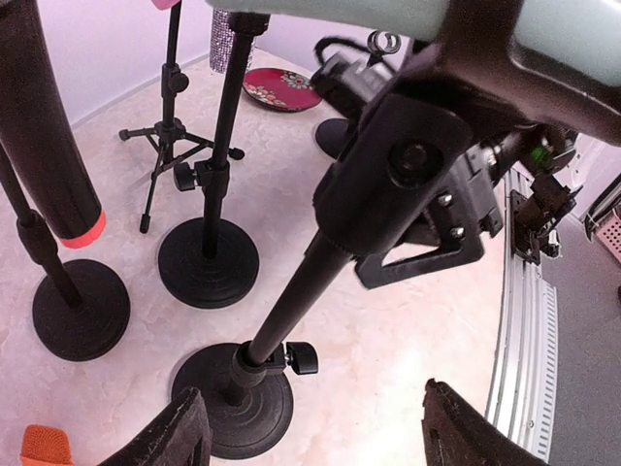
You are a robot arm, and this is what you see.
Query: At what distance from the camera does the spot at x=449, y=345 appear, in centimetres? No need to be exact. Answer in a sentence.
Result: The camera sees the spot at x=449, y=345 at a depth of 39 cm.
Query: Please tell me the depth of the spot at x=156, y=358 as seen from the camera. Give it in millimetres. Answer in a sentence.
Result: From the viewpoint of this photo, the spot at x=156, y=358 is 290 mm away.
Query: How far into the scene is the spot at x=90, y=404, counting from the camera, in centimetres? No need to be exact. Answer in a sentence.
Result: The range from the camera to the spot at x=90, y=404 is 24 cm.
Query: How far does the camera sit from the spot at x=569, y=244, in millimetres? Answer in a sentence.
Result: Seen from the camera, the spot at x=569, y=244 lies at a depth of 626 mm.
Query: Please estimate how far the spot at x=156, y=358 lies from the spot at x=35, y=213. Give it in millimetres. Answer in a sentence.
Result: The segment joining the spot at x=156, y=358 and the spot at x=35, y=213 has a length of 177 mm.
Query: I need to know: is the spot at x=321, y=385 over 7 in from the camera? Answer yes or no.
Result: yes
